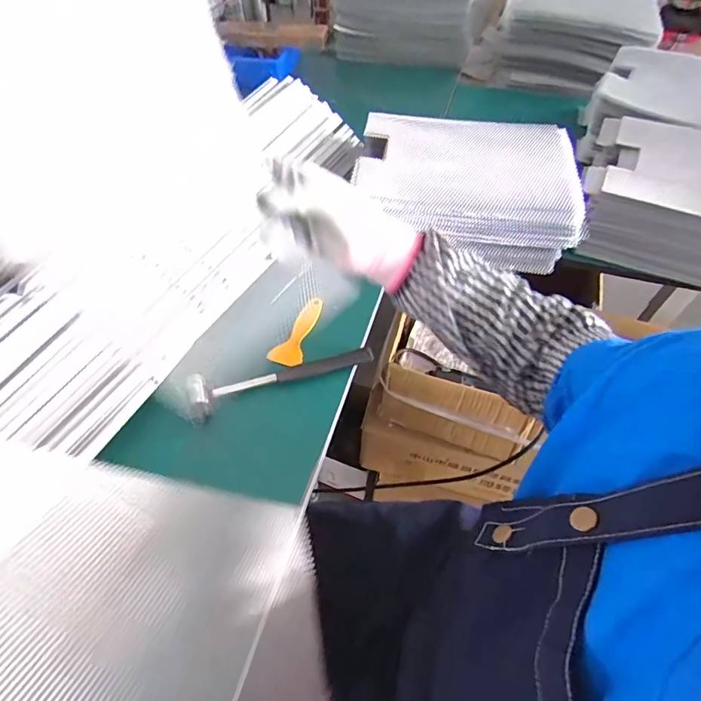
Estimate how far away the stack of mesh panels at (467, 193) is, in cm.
77.2
